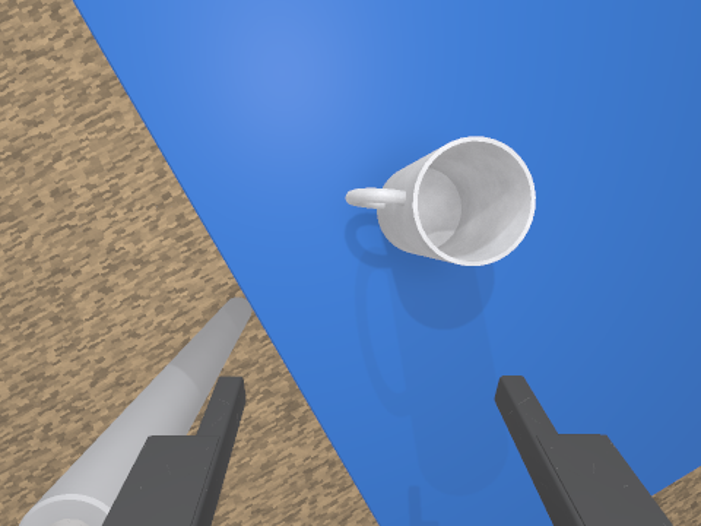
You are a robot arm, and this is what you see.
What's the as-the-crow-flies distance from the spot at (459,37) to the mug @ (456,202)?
Approximately 15.0 cm.

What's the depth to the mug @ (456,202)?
That's 36.6 cm.

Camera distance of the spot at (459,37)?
That's 35.6 cm.

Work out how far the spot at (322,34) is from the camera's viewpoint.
34.0 cm from the camera.

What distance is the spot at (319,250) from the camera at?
35.7 cm from the camera.

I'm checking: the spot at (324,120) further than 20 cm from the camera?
yes

